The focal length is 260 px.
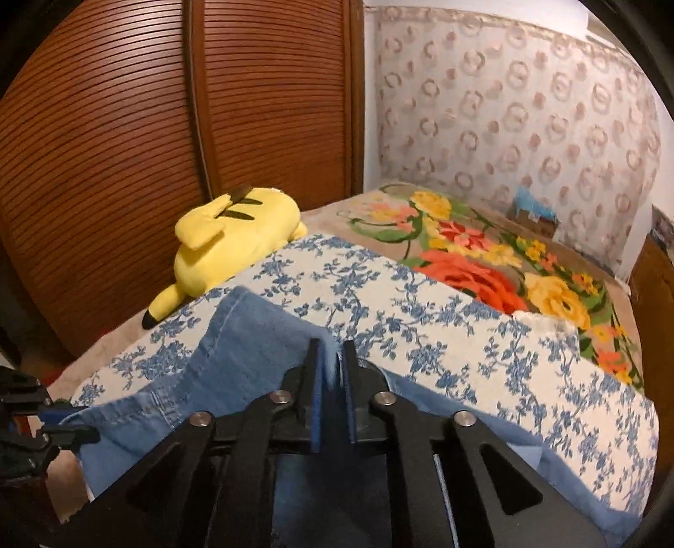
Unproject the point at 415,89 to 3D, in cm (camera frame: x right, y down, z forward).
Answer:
(64.1, -139.7, 146.0)

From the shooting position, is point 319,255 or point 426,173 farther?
point 426,173

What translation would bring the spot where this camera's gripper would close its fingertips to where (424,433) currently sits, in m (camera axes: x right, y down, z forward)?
(0.026, 0.006, -0.069)

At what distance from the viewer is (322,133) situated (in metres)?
0.96

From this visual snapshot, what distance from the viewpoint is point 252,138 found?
0.73 m

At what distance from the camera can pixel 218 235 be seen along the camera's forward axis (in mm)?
562

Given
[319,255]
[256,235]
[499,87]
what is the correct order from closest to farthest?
[319,255] < [256,235] < [499,87]

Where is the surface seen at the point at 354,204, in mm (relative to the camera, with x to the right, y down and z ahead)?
(108, -311, 1051)

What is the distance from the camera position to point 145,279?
676 millimetres

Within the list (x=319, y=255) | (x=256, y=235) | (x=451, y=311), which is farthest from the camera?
(x=256, y=235)

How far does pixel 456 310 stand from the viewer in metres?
0.28

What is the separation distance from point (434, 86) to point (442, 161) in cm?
59.4

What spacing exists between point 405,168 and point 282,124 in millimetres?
1407

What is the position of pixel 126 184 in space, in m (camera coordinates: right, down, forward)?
(-0.561, -0.263, 0.520)

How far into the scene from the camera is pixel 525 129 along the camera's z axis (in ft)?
3.68

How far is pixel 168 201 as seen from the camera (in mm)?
647

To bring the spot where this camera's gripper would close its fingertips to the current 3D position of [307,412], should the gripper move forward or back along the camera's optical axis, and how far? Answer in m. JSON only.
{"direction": "back", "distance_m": 0.056}

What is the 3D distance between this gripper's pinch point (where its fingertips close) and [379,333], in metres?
0.14

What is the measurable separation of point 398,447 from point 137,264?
84.3 centimetres

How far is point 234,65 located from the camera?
0.55m

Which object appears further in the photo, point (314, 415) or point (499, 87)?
point (499, 87)

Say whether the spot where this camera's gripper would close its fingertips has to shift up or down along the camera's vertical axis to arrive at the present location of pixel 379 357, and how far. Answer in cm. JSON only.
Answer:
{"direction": "down", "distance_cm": 3.9}

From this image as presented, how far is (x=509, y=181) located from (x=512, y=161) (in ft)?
0.49

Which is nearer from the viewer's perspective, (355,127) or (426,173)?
(355,127)

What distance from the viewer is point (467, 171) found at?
1581 mm

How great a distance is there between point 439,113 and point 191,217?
179.3cm

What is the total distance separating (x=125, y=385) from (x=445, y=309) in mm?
377
